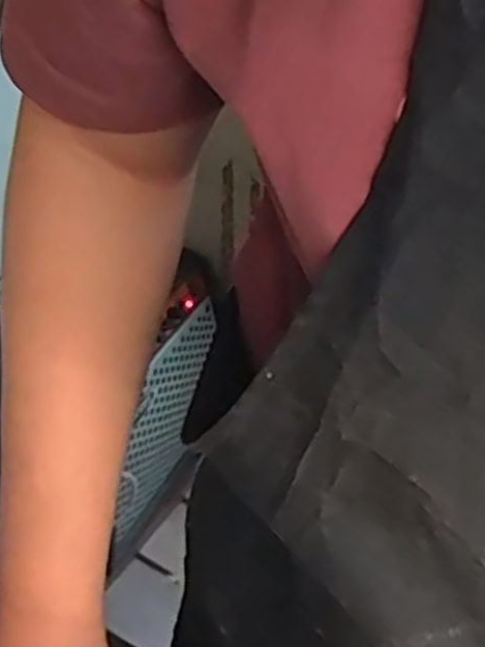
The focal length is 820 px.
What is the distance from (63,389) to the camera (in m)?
0.395

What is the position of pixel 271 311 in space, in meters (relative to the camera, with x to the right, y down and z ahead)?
(0.012, -0.006, 0.371)

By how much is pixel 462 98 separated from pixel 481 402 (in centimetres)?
8.1

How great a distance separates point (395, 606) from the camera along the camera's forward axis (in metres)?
0.277

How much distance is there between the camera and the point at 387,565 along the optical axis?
267 mm

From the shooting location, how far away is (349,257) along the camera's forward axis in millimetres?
224

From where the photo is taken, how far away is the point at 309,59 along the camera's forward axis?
0.205m

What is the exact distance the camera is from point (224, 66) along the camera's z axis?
22.9 cm

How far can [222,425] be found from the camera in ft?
0.876

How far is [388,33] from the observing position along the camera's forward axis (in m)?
0.197

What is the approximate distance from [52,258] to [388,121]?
0.222m

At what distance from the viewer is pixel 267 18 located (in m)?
0.210

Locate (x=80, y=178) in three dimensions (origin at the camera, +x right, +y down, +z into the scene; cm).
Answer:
(-7.9, -7.0, 38.7)

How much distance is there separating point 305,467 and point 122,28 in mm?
151

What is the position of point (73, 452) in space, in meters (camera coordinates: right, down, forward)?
(-0.084, 0.063, 0.401)
